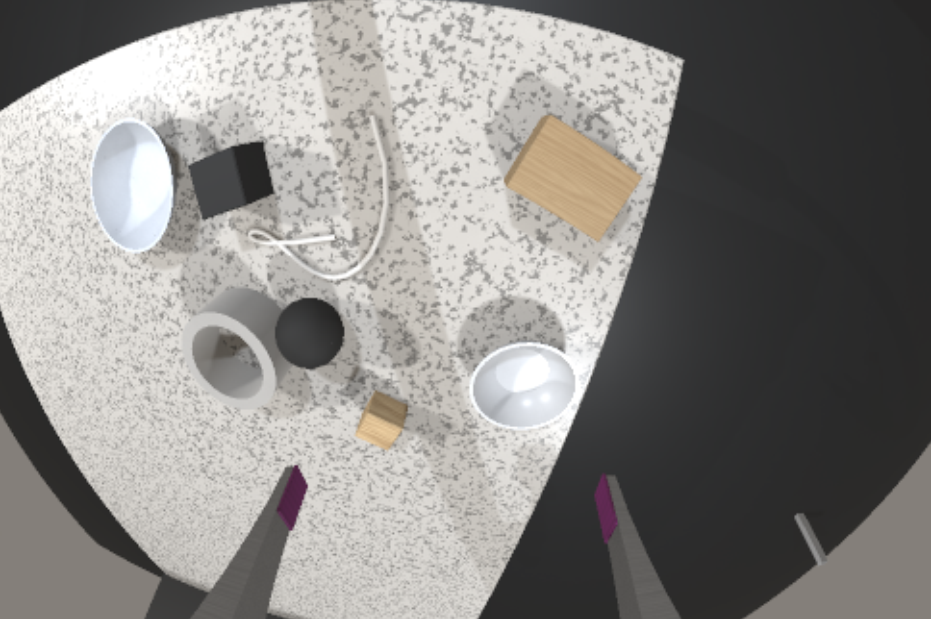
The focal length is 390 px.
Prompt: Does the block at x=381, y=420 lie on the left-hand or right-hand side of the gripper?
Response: Easy: left.

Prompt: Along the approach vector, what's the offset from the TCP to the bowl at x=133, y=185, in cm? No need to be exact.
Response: Estimated 21 cm.

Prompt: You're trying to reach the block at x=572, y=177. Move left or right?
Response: Right!

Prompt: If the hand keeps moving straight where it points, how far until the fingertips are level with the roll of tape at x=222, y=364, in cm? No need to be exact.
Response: Around 19 cm to go.

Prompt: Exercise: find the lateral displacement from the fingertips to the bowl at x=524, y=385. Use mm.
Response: That's 46 mm right.

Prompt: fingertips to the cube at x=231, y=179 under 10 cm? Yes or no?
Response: no

